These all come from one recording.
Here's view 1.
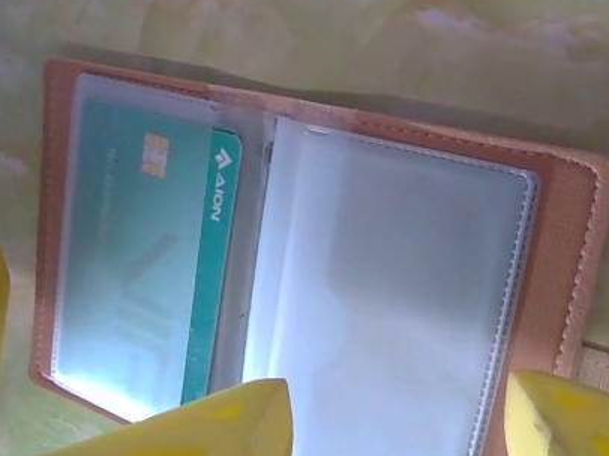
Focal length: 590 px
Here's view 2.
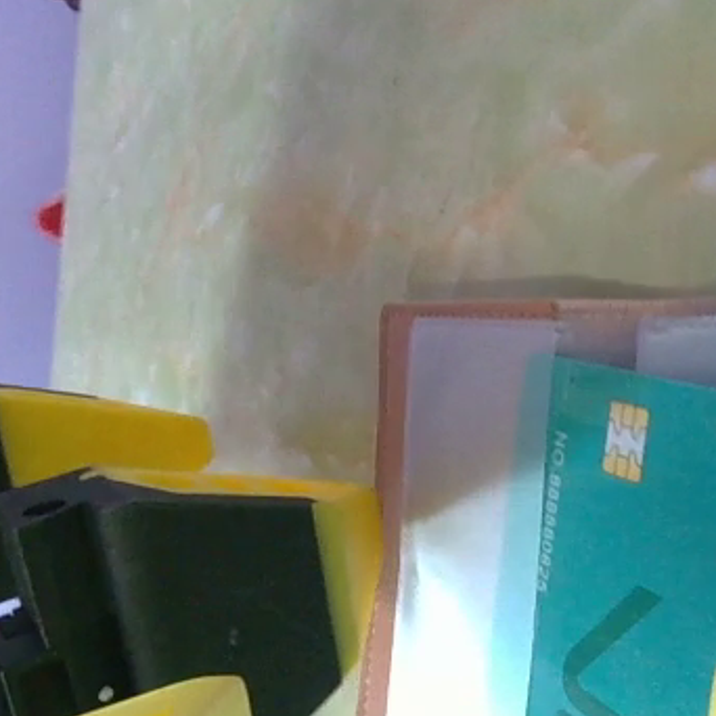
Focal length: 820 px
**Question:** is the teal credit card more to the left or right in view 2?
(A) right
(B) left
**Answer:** A

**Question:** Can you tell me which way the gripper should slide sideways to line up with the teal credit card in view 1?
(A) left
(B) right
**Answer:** A

